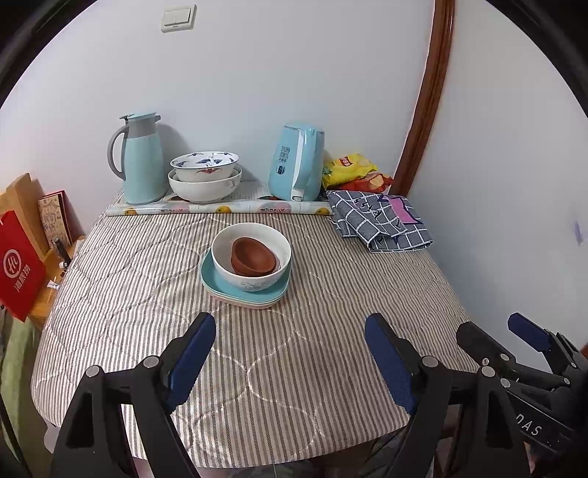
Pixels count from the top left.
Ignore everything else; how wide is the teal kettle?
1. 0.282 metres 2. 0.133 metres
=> 2.
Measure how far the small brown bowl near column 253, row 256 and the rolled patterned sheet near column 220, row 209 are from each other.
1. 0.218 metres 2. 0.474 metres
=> 1.
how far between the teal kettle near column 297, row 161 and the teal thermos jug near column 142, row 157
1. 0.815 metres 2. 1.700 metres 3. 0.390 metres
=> 3.
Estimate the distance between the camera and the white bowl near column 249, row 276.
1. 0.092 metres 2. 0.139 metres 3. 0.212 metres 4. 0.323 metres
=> 4.
